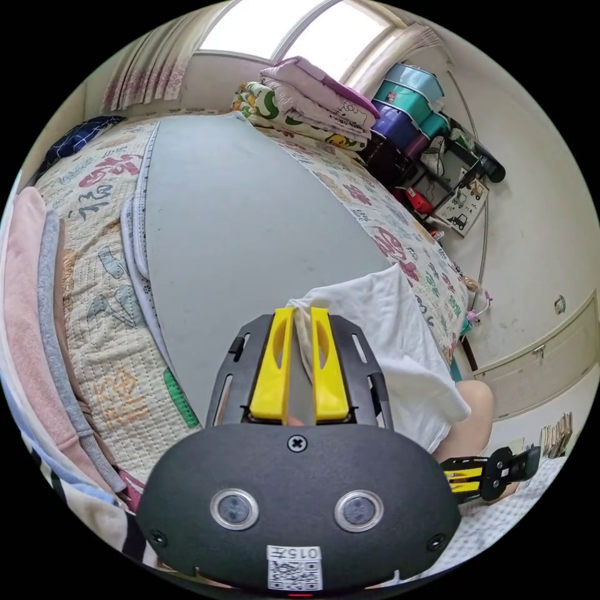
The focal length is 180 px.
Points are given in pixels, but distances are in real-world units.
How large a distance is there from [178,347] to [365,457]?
0.20 meters

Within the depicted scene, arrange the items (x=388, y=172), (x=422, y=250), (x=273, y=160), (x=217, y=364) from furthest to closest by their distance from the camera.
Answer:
(x=388, y=172) > (x=422, y=250) > (x=273, y=160) > (x=217, y=364)

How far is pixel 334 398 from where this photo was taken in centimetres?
6.7

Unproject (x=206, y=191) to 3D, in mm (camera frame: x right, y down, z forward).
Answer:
(-198, -236, 287)

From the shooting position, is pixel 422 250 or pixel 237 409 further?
pixel 422 250

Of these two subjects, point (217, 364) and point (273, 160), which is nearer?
point (217, 364)

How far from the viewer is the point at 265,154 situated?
1.612 feet

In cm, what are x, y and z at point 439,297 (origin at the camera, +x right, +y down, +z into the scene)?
(59.5, -3.2, 61.6)

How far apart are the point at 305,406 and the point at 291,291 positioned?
16.2 cm

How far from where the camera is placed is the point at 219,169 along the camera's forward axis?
1.117ft

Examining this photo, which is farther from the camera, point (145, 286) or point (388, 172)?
point (388, 172)

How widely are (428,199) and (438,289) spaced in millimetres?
2104

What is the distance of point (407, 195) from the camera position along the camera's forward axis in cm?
164.8

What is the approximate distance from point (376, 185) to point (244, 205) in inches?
47.82

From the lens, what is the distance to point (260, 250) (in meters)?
0.28

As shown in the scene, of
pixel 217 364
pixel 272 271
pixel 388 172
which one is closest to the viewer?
pixel 217 364

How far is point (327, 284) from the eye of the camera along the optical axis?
0.30 meters

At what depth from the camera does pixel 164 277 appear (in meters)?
0.19

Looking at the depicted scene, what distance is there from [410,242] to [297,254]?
2.339 feet

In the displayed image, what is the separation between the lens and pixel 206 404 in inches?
6.01

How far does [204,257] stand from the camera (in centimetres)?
22.6

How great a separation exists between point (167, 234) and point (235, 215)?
0.418ft

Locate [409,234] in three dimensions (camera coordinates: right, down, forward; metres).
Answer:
(0.588, -0.387, 0.800)
